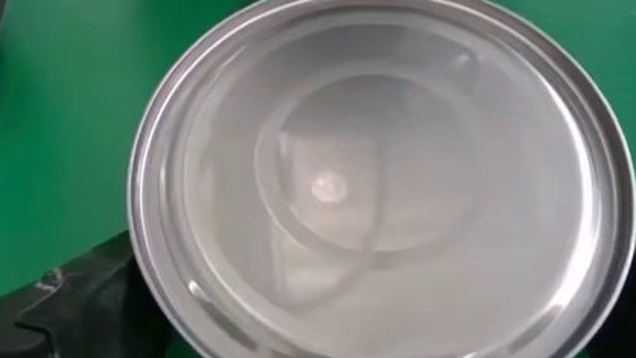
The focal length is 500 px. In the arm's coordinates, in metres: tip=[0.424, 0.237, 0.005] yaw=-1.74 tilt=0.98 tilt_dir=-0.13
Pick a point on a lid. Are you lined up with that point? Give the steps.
Lid: at (385, 201)
Where the gripper would land if lowered vertically: (381, 235)
Error right in the picture: about 0.000 m
Error up in the picture: about -0.005 m (measured in the arm's xy plane; from this camera angle, the point appears above the landing spot)
Picture right, in the arm's axes = (cos(yaw), sin(yaw)) = (cos(-1.74), sin(-1.74)) = (-0.168, -0.986)
Picture up, in the arm's axes = (-sin(yaw), cos(yaw)) = (0.986, -0.168)
Move = error right * picture right + error up * picture up = 0.000 * (-0.168, -0.986) + (-0.005) * (0.986, -0.168) = (-0.005, 0.001) m
New position = tip + move = (0.424, 0.237) + (-0.005, 0.001) = (0.419, 0.238) m
Length of the move = sqrt((-0.005)^2 + 0.001^2) = 0.005 m
Lined up (within 0.02 m)? 0.005 < 0.02, so yes
